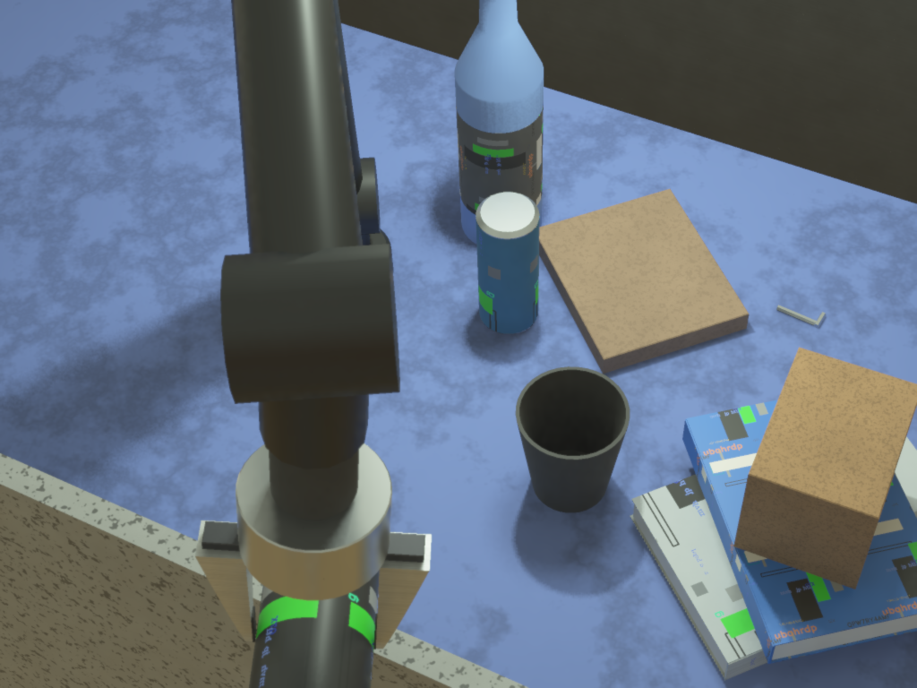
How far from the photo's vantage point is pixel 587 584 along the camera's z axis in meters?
1.231

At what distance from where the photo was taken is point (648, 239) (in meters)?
1.425

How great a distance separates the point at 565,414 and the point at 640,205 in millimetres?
269

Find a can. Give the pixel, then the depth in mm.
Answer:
(508, 262), 1308 mm

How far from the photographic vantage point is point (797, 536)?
113.7 centimetres

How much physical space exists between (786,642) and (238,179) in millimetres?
704

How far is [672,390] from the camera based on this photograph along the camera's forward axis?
1.345 metres

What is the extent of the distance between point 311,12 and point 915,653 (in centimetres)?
71.6

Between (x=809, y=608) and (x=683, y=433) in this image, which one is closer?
(x=809, y=608)

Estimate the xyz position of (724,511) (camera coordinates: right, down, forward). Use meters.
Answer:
(0.205, 0.129, 1.203)

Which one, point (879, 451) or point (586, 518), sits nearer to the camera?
point (879, 451)

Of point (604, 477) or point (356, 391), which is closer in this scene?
point (356, 391)

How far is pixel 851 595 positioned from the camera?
115.5cm

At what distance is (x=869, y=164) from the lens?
1887 mm

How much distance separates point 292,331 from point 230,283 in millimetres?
34

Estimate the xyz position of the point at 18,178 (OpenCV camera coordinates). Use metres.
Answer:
(-0.431, -0.162, 1.531)

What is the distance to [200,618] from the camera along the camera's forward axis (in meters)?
1.047

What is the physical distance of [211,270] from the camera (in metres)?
1.449
